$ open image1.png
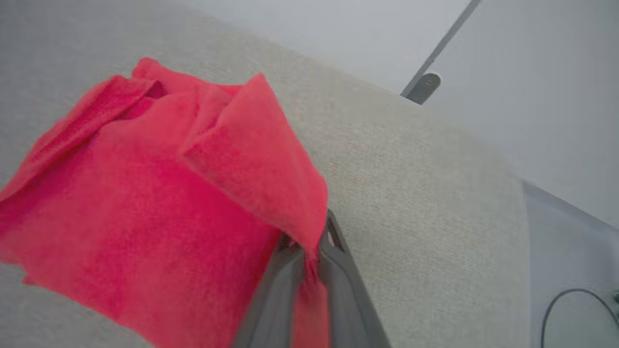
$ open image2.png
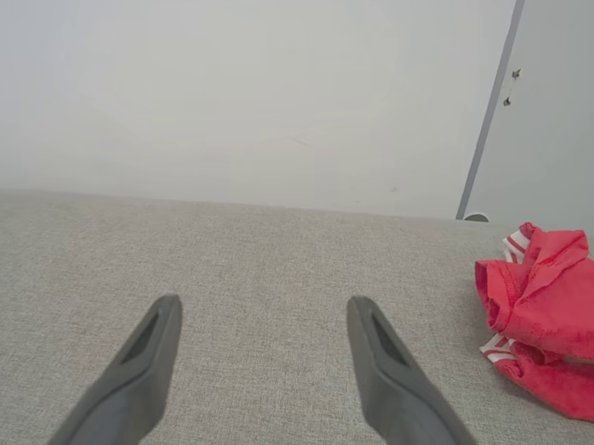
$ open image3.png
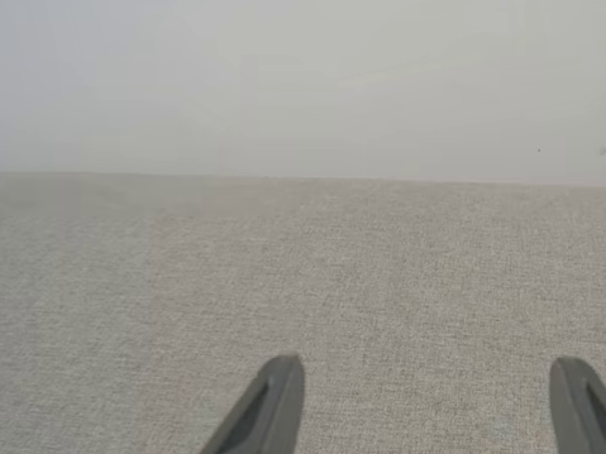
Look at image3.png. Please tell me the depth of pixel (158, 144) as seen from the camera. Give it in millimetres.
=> 727
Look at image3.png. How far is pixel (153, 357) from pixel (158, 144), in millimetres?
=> 465
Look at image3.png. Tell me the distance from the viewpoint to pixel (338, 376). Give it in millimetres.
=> 267
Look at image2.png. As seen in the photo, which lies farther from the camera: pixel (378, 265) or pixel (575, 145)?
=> pixel (575, 145)
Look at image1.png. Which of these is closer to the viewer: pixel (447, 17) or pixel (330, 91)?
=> pixel (330, 91)
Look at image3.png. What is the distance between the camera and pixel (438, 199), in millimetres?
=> 411
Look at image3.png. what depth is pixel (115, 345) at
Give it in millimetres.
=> 307
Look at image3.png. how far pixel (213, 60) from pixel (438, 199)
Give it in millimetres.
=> 338
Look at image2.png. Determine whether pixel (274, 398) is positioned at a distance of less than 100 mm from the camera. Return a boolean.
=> False
